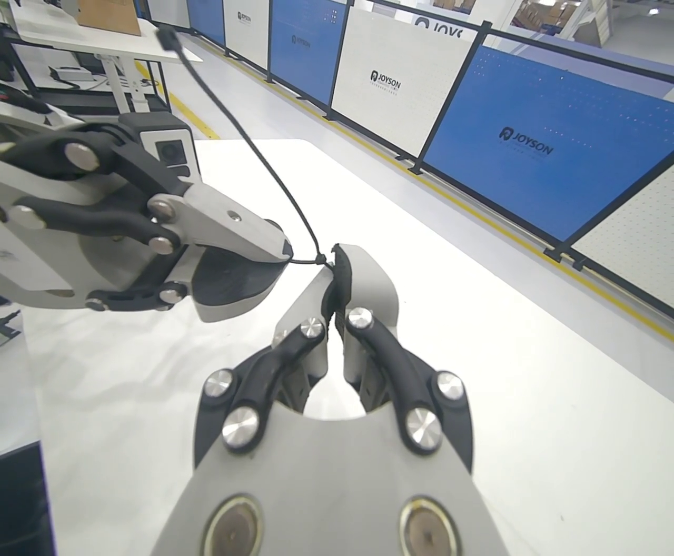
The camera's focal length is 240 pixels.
Report the point-to-point distance between the spot at pixel [515, 178] and the spot at pixel [216, 285]. Measure in cm. -> About 232 centimeters
How far back from the lens is the spot at pixel [360, 60]? Measure in cm. -> About 239 centimeters
How far away from the viewer does the spot at pixel [216, 285] sit? Measure in cm. -> About 10 centimeters
How far is the spot at pixel [360, 60] from the spot at pixel [532, 291]? Measure in cm. -> About 264 centimeters
